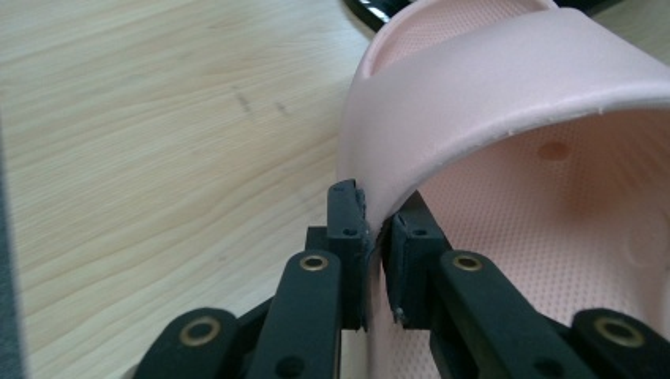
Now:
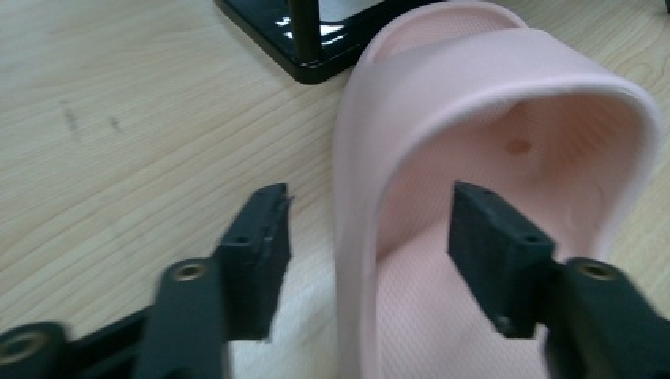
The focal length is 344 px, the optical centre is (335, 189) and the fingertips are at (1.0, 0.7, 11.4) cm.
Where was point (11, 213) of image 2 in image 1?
[212, 176]
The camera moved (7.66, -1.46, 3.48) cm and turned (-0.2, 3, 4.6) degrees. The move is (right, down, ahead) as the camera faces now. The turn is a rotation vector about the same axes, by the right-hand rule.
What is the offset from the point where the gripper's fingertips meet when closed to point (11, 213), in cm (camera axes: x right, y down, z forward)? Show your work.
Match in image 1: (212, 176)
Lens distortion: small
Without the rotation = (212, 176) rotated by (0.2, -3, -4.6) degrees = (191, 185)
Parallax in x = 191 - 11 = 180 px
Pixels from centre = 191 - 335 = -144 px
Depth = (focal length * move right - pixels from centre * move ahead) / parallax = (344 * 7.66 - (-144) * 3.48) / 180 = (2635.04 - (-501.12)) / 180 = 3136.16 / 180 = 17.4 cm
Right of the camera = (x - centre x) * depth / focal length = (11 - 335) * 17.4 / 344 = -16.4 cm
Down from the camera = (y - centre y) * depth / focal length = (213 - 189) * 17.4 / 344 = 1.2 cm
Offset = (right, down, depth) - fingertips = (-16.4, 1.2, 17.4) - (1.0, 0.7, 11.4) = (-17.4, 0.5, 6.0) cm
Is that point where the fingertips would close? no
